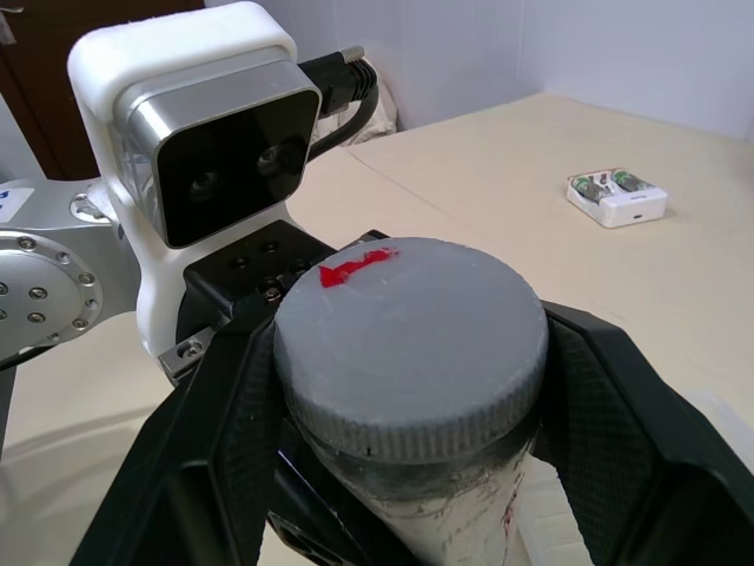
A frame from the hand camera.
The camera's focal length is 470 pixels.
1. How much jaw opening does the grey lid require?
roughly 4.6 centimetres
